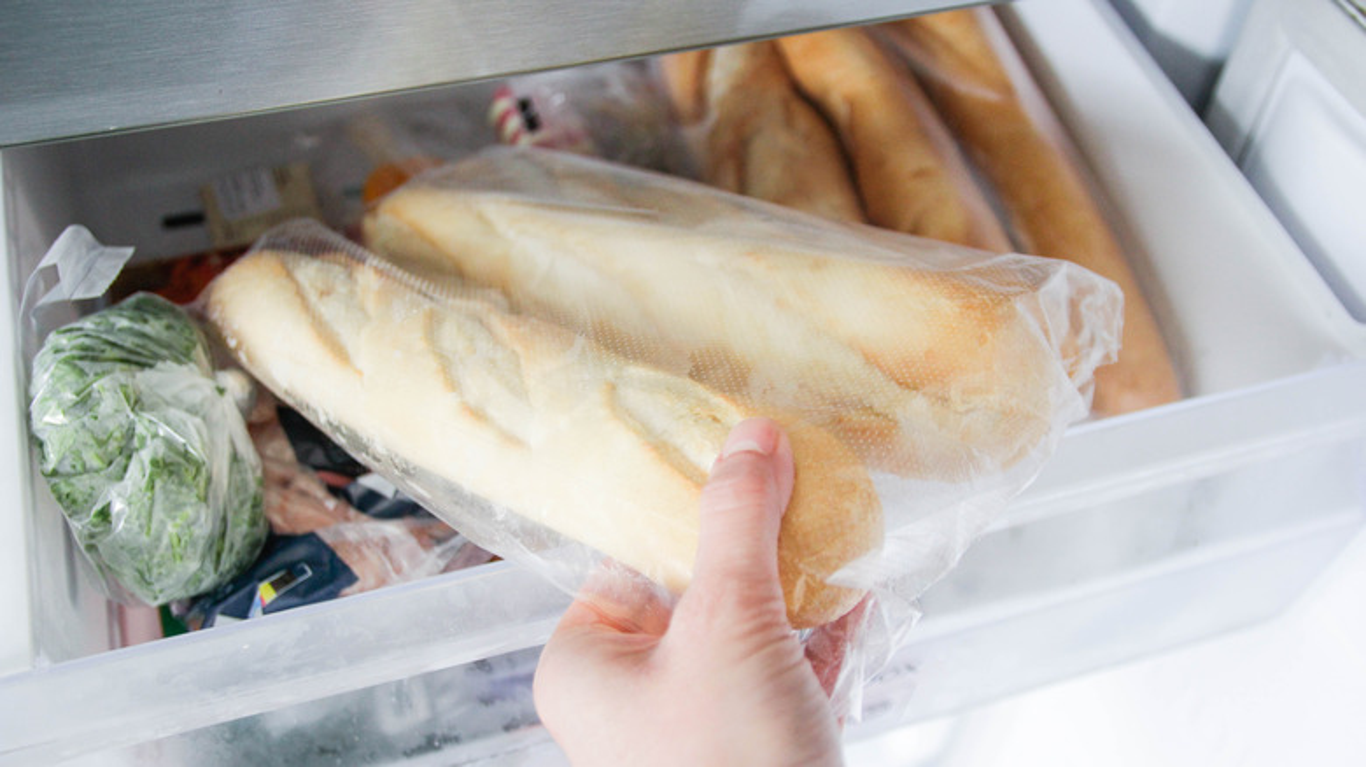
I'd like to know the width of the frozen bread loaf seen at (769, 303). (in meters) Number only.
=> 0.070
What's your best estimate of how long the frozen bread loaf seen at (769, 303) is? (in meters) Number only.
=> 0.266
What's the range from the camera to the green vegetable in bag? (in meters) Number only.
=> 0.453
Give me the range from the camera to the frozen bread loaf seen at (769, 303). (in meters) Number only.
=> 0.472
